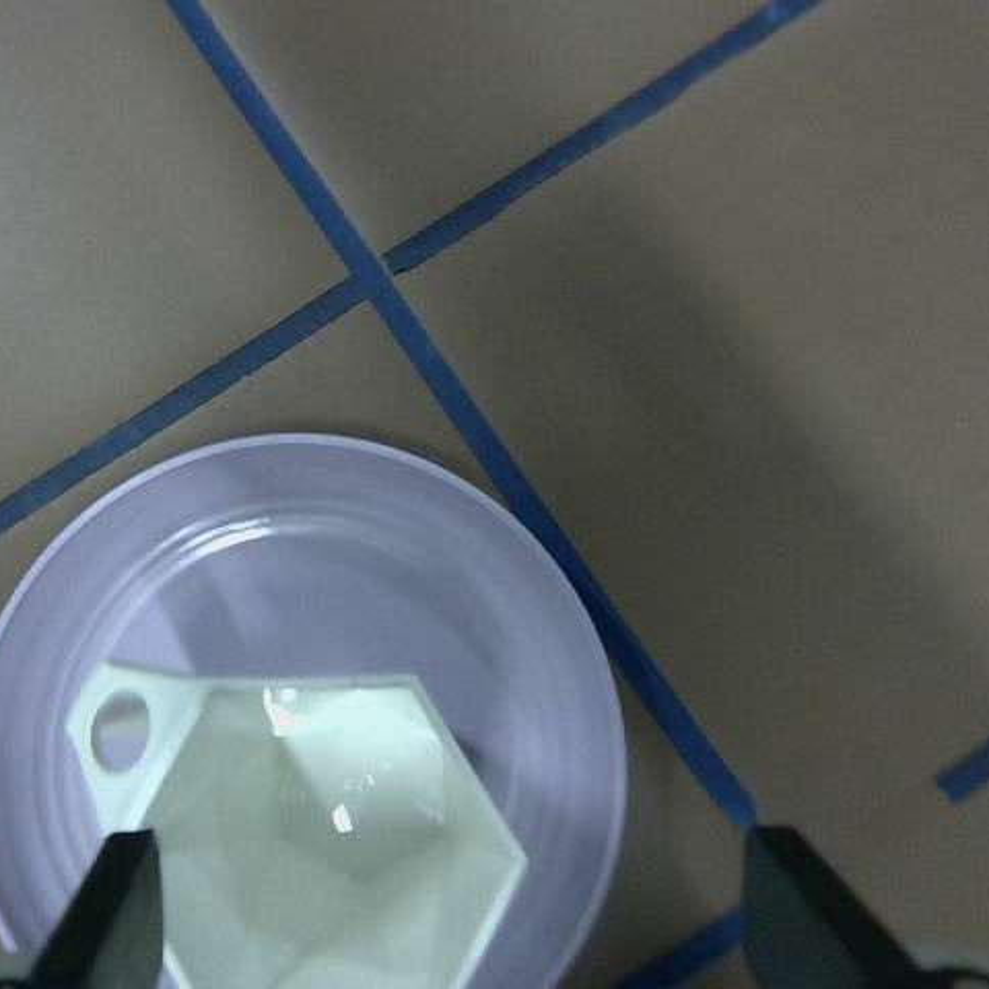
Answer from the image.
> Seen from my wrist camera, is the plate at <260, 555> above or below my line, and how far?
A) up 23 millimeters
B) down 23 millimeters
A)
> What lateral offset do the fingertips have to make up to be aligned with the plate at <260, 555>?
A) left 52 millimeters
B) right 52 millimeters
A)
> How far in front of the tool tip does the plate at <260, 555> sit along the gripper's pointing direction, ignoring sideways offset?
A) 334 millimeters
B) 153 millimeters
C) 104 millimeters
D) 226 millimeters
B)
